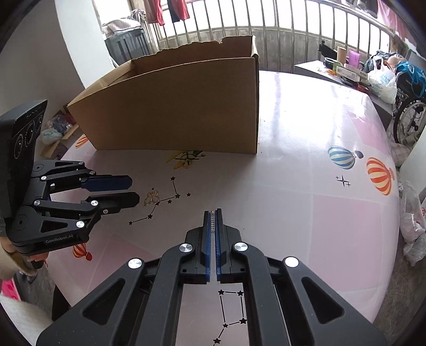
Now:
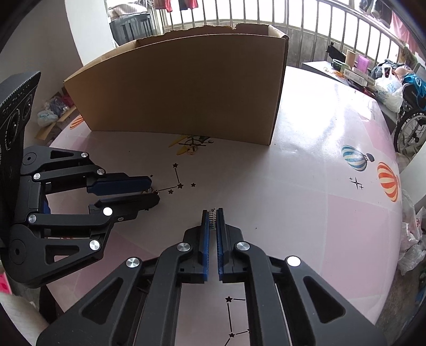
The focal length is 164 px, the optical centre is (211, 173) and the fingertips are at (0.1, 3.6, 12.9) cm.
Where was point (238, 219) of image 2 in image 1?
[229, 221]
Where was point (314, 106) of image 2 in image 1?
[301, 111]
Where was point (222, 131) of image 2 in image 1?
[212, 145]
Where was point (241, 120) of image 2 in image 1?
[227, 134]
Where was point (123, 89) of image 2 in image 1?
[123, 112]
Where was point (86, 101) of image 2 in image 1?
[90, 123]
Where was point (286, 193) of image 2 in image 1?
[272, 197]
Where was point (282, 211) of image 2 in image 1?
[268, 213]
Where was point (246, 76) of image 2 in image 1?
[226, 95]
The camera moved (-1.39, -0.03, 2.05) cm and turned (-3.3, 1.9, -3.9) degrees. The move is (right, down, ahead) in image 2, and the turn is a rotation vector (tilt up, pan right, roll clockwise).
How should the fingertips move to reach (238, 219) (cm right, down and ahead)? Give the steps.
Same point in image 1: (229, 221)
Lens distortion: small
With the camera's turn undone = (229, 221) rotated by (3.3, -1.9, 3.9) degrees = (220, 212)
Shift in x = 220 − 238 = -18 px
Pixels from centre = 220 − 211 = 9 px
Depth = (focal length × move right − pixels from centre × move ahead) / shift = (164 × (-1.39) − 9 × 2.05) / (-18) = (-227.96 − 18.45) / (-18) = -246.41 / (-18) = 13.7 cm
Right of the camera ≈ 2.4 cm
Down from the camera ≈ 4.0 cm
Offset = (right, down, depth) − fingertips = (2.4, 4.0, 13.7) − (0.1, 3.6, 12.9) = (2.3, 0.4, 0.8) cm
Between the fingers? maybe
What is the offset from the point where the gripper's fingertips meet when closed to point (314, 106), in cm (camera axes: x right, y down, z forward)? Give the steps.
Same point in image 1: (301, 111)
Lens distortion: too large to triangulate
Depth by eye ≈ 20.9 cm
Right of the camera ≈ 16.6 cm
Down from the camera ≈ -10.8 cm
Offset = (right, down, depth) − fingertips = (16.6, -10.8, 20.9) − (0.1, 3.6, 12.9) = (16.5, -14.4, 8.0) cm
Between the fingers? no
